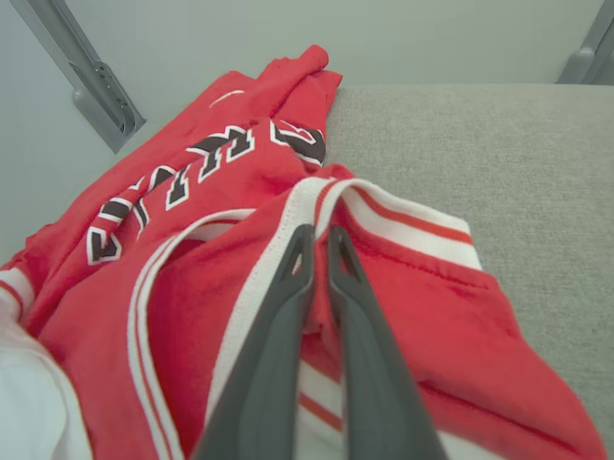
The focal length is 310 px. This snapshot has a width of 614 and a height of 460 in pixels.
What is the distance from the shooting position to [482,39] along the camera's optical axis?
1.713 ft

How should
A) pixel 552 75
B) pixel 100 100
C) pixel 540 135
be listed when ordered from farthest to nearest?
pixel 100 100 → pixel 552 75 → pixel 540 135

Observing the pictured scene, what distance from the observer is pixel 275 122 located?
0.653 feet

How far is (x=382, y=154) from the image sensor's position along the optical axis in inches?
8.81

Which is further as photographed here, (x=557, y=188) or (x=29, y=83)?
(x=29, y=83)

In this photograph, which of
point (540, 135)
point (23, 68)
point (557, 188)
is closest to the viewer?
point (557, 188)

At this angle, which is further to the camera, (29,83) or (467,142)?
(29,83)

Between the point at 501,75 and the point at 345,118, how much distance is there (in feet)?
1.633

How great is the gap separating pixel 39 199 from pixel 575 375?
2.319 ft

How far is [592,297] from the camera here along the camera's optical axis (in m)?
0.149

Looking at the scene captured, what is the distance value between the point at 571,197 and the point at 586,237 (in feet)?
0.096

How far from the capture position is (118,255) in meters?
0.158

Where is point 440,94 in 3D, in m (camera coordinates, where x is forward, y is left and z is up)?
(0.271, -0.119, 0.120)

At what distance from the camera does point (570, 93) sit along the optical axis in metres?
0.253

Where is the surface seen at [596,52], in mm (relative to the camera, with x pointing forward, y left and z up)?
(507, -509, 312)

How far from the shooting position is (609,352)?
0.135 m

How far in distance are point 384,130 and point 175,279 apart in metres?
0.189

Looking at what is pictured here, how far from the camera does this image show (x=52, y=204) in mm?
549

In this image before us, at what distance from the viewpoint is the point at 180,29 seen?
0.593 meters

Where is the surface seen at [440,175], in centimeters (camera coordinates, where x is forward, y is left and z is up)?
(20.5, -8.9, 3.7)

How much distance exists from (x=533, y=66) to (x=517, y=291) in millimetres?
596

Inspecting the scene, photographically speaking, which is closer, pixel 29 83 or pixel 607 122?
pixel 607 122

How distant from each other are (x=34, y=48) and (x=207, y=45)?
11.44 inches
